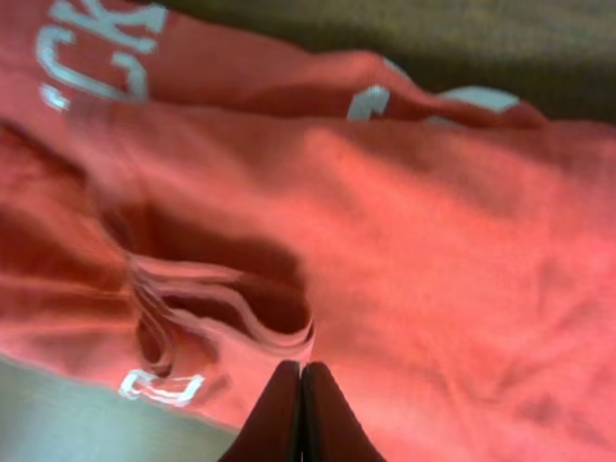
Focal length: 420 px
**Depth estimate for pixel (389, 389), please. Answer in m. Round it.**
0.15 m

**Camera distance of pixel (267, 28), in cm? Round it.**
15 cm

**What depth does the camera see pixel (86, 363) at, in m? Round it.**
0.20 m

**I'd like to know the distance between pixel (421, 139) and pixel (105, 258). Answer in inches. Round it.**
5 in

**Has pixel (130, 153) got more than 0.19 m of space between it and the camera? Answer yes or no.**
no

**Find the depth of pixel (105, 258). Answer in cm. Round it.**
18 cm

